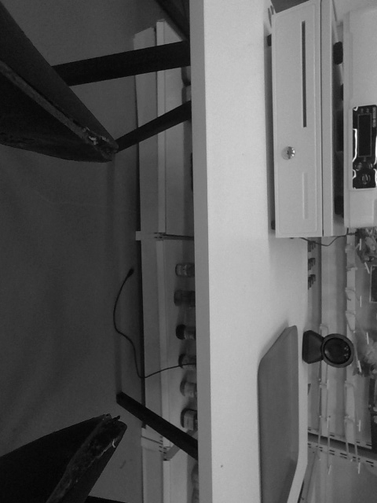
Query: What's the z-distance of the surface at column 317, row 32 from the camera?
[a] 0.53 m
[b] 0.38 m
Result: a
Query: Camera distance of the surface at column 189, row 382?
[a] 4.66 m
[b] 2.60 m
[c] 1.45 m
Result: c
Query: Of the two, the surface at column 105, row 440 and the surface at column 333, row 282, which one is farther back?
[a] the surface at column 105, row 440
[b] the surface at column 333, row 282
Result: b
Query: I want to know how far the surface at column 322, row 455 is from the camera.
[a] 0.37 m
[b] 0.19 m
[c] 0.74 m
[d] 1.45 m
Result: d
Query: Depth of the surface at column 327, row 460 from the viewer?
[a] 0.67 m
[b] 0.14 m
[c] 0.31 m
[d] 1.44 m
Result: d
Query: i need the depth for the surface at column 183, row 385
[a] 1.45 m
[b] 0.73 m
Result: a
